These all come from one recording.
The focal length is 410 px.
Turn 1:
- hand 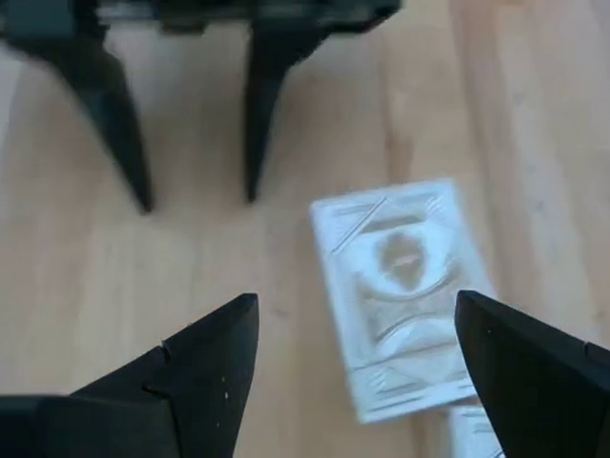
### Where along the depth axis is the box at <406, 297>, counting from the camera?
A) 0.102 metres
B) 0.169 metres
B

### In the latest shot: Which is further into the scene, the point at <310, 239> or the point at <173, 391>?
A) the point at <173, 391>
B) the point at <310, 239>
B

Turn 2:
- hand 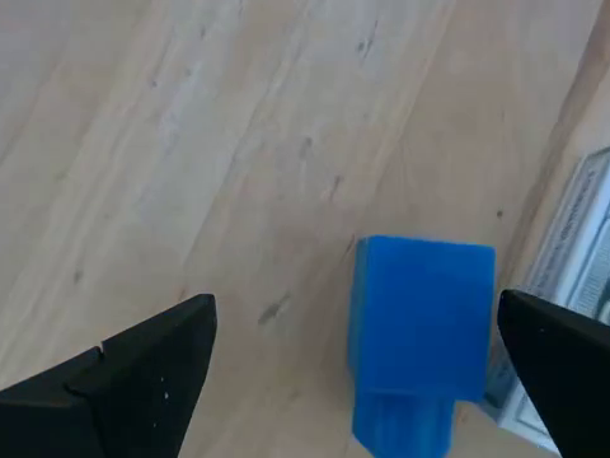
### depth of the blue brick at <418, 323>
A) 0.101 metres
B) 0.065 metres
A

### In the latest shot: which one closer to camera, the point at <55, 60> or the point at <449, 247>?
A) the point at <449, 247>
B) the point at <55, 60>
A

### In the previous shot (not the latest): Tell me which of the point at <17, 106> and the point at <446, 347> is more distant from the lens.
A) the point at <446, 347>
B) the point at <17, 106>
B

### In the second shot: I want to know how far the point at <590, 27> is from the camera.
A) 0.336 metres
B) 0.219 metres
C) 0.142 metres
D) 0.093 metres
C

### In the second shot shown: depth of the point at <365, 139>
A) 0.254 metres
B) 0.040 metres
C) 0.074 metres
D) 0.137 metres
D

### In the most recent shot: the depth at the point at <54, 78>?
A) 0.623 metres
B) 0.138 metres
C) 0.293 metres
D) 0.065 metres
B

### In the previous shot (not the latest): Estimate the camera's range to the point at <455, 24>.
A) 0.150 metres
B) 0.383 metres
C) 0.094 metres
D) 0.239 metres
D

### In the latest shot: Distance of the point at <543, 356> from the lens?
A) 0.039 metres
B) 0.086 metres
B

